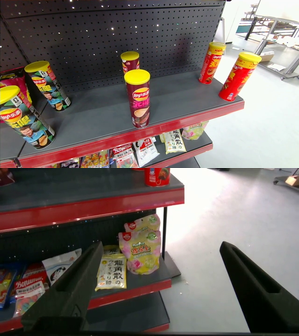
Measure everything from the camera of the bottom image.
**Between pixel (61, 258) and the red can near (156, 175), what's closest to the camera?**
The red can near (156, 175)

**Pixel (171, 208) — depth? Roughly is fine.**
~218 cm

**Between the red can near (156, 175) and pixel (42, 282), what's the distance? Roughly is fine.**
~62 cm

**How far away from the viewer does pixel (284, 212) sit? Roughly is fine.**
~221 cm

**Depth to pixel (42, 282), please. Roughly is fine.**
~64 cm

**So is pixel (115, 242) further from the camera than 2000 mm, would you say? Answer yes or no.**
No

